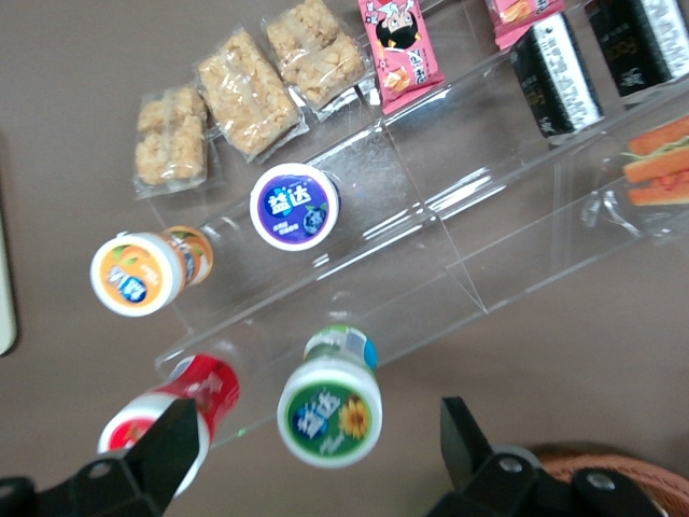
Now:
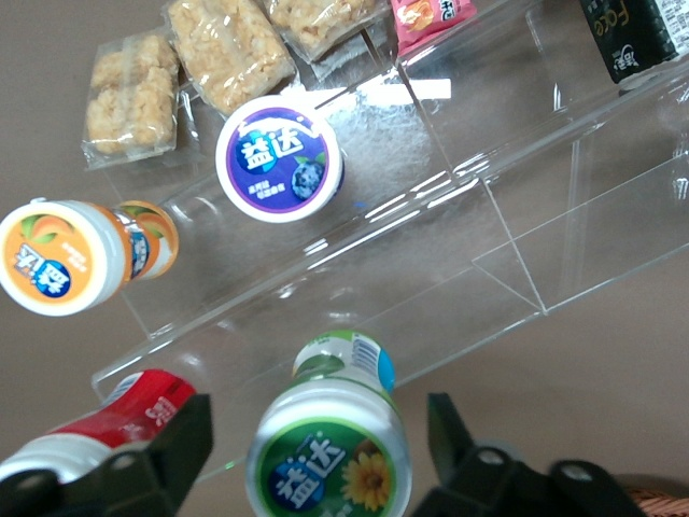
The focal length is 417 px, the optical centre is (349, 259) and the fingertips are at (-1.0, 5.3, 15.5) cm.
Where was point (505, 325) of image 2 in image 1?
[457, 321]
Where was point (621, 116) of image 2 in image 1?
[552, 163]
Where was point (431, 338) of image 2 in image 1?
[404, 331]
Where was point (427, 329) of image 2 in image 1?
[402, 324]
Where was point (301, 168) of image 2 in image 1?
[310, 213]
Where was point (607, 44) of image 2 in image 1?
[535, 112]
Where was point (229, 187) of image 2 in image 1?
[260, 227]
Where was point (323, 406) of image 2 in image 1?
[326, 374]
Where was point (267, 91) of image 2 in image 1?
[280, 135]
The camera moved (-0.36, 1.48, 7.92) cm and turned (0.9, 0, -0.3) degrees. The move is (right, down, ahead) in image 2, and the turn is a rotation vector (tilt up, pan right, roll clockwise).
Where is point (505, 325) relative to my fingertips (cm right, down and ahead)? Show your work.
Same point in image 1: (457, 321)
Lens distortion: small
With the camera's turn undone = (457, 321) rotated by (-0.9, 0, 0.3) degrees = (457, 328)
Disparity in x = 457 − 505 = -48 px
Pixels from centre = 457 − 349 = 108 px
Depth = (focal length × move right − pixels from centre × move ahead) ÷ disparity = (417 × (-0.36) − 108 × 7.92) ÷ (-48) = (-150.12 − 855.36) ÷ (-48) = -1005.48 ÷ (-48) = 20.9 cm
Right of the camera = (x − centre x) × depth ÷ focal length = (505 − 349) × 20.9 ÷ 417 = 7.8 cm
Down from the camera = (y − centre y) × depth ÷ focal length = (325 − 259) × 20.9 ÷ 417 = 3.3 cm
From the fingertips = (right, down, depth) − fingertips = (7.8, 3.3, 20.9) − (-1.0, 5.3, 15.5) = (8.8, -2.0, 5.4) cm
Is that point where the fingertips would close? no
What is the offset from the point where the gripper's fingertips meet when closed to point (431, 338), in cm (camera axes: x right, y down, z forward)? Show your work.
Same point in image 1: (404, 331)
Lens distortion: small
With the camera's turn undone = (404, 331) rotated by (-0.9, 0, 0.3) degrees = (404, 338)
Disparity in x = 404 − 431 = -27 px
Pixels from centre = 404 − 349 = 55 px
Depth = (focal length × move right − pixels from centre × move ahead) ÷ disparity = (417 × (-0.36) − 55 × 7.92) ÷ (-27) = (-150.12 − 435.6) ÷ (-27) = -585.72 ÷ (-27) = 21.7 cm
Right of the camera = (x − centre x) × depth ÷ focal length = (431 − 349) × 21.7 ÷ 417 = 4.3 cm
Down from the camera = (y − centre y) × depth ÷ focal length = (338 − 259) × 21.7 ÷ 417 = 4.1 cm
From the fingertips = (right, down, depth) − fingertips = (4.3, 4.1, 21.7) − (-1.0, 5.3, 15.5) = (5.3, -1.2, 6.2) cm
Is that point where the fingertips would close? no
